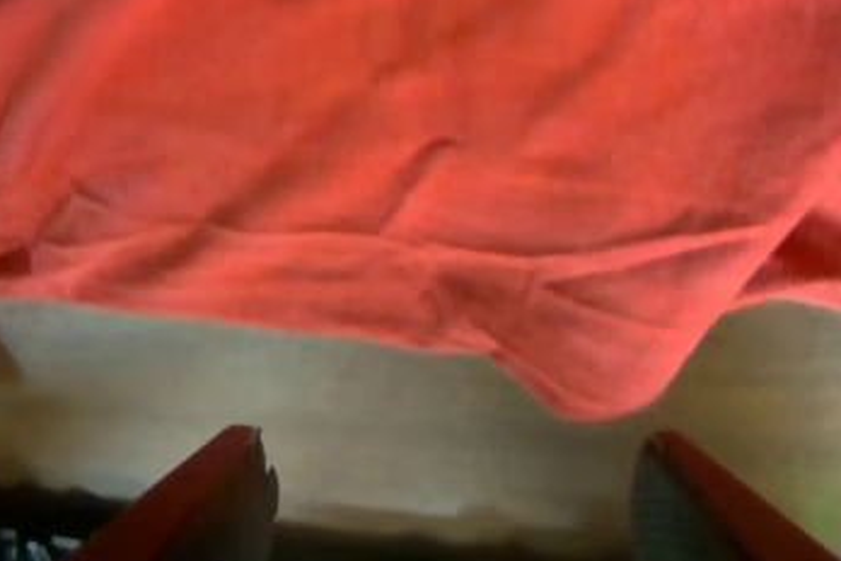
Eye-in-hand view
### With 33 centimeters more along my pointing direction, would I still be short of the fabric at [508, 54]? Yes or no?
No

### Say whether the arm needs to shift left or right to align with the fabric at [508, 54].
right

